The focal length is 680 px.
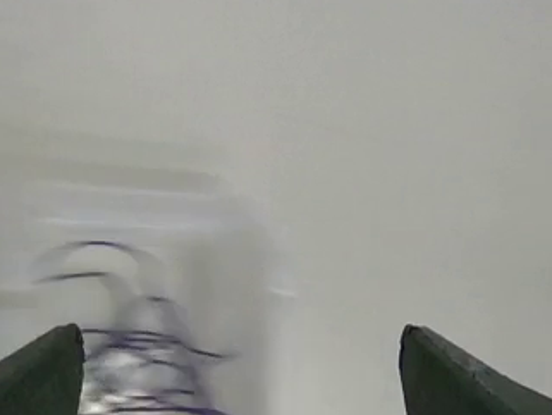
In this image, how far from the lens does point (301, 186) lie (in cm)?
42.0

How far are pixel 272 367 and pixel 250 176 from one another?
11.3 cm

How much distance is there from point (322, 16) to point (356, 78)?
45 millimetres

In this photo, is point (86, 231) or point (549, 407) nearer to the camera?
point (549, 407)

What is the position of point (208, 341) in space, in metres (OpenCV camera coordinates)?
(-0.038, 0.075, 0.372)

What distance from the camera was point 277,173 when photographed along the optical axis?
413 mm

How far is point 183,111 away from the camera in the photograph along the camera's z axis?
388 mm

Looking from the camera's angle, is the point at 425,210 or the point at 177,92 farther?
the point at 425,210

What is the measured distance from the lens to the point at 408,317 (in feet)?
1.462

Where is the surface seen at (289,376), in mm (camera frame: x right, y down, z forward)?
(8, 100, 395)

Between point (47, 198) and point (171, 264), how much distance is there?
0.074m

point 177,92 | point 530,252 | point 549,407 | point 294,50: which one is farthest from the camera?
point 530,252

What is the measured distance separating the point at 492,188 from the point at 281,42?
0.194 m

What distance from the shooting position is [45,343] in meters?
0.126

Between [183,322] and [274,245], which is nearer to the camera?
[183,322]

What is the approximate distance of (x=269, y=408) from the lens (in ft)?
1.263

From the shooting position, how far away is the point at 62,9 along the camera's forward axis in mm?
362

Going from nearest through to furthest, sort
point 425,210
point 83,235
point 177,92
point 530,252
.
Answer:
point 83,235, point 177,92, point 425,210, point 530,252

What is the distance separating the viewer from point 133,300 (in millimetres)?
353

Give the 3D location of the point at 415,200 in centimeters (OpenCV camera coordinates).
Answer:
(9.4, -0.4, 46.5)

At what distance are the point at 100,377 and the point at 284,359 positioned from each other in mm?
111

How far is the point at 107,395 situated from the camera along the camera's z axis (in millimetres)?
337

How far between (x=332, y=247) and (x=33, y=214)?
0.182 metres
